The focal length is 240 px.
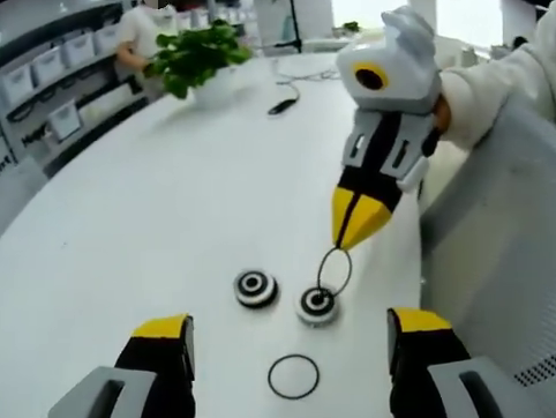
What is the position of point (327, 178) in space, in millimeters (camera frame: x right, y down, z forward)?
(76, -47, 373)

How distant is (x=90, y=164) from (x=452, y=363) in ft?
3.05

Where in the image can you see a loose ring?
[293,356]

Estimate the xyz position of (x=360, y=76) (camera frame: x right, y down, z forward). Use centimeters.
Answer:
(6.2, -10.0, 15.9)

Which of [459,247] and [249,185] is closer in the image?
[459,247]

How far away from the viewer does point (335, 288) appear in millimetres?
236

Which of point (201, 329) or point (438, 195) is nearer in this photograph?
point (201, 329)

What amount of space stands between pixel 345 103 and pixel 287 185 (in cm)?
39.3

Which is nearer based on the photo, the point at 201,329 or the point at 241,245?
the point at 201,329

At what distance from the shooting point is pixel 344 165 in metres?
0.21

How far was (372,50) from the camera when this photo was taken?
13.6cm

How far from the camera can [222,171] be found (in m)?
0.44

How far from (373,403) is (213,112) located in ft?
2.63

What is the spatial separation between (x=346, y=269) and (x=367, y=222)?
92mm

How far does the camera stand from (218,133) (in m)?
0.58

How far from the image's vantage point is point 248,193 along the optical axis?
0.37m

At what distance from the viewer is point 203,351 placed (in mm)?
203

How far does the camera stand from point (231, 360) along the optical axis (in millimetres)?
194
